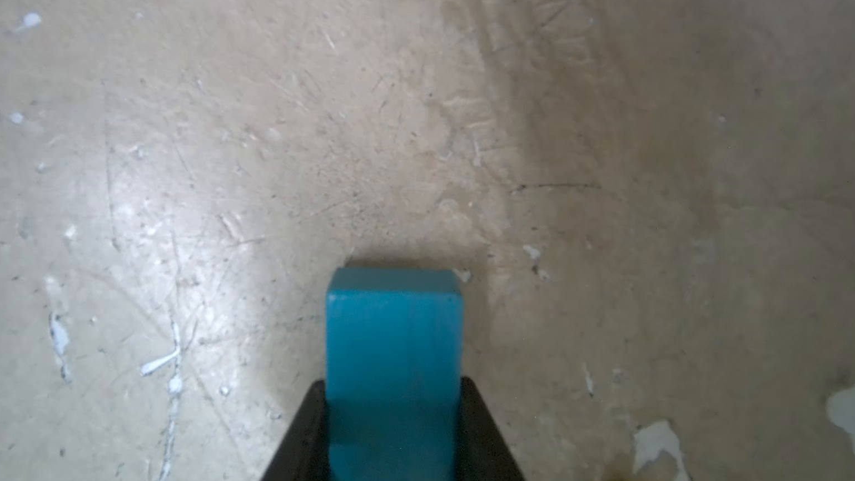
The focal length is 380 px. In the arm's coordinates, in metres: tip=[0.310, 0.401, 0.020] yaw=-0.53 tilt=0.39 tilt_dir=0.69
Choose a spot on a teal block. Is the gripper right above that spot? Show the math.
Teal block: at (393, 376)
Where the gripper would land: (388, 402)
Gap right in the image ≈ -0.001 m
Gap up in the image ≈ 0.013 m
Image right, in the arm's axes = (cos(yaw), sin(yaw)) = (cos(-0.53), sin(-0.53)) = (0.863, -0.506)
Image up, in the arm's axes = (-sin(yaw), cos(yaw)) = (0.506, 0.863)
Move = gap right · image right + gap up · image up = -0.001 · (0.863, -0.506) + 0.013 · (0.506, 0.863) = (0.006, 0.012) m
Target = tip + move = (0.310, 0.401) + (0.006, 0.012) = (0.316, 0.413) m
Length of the move = √(0.006² + 0.012²) = 0.013 m
Lined up (within 0.02 m)? 0.013 < 0.02, so yes
